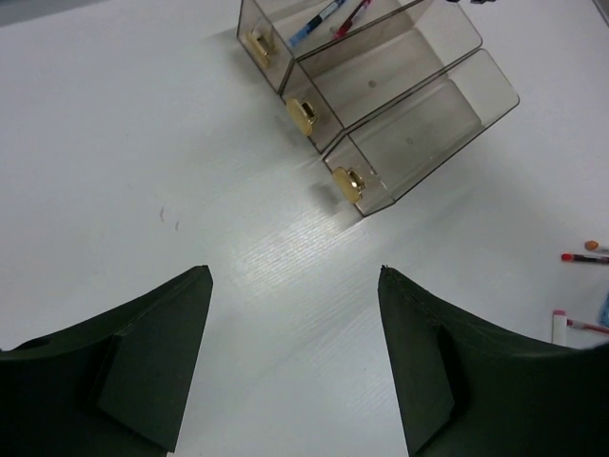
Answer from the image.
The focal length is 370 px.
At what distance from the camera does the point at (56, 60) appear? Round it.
34 cm.
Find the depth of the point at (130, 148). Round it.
35 cm.
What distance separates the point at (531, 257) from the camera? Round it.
46 cm.
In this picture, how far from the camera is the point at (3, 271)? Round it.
30 cm.
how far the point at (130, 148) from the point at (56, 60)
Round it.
10 cm.
